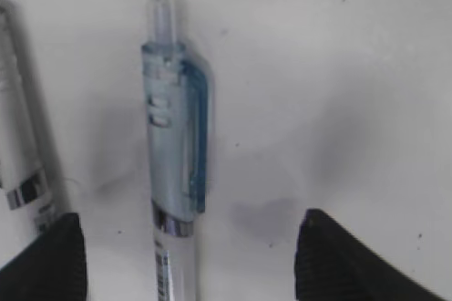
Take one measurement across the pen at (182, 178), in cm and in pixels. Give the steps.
Physical size ≈ 1.5 cm
Edges: (151, 180), (205, 177)
Apparent size = √((205 - 151)² + (180 - 177)²) = 54 px
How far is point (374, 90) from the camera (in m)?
0.114
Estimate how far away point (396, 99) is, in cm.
11.4
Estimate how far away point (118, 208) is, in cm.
13.2
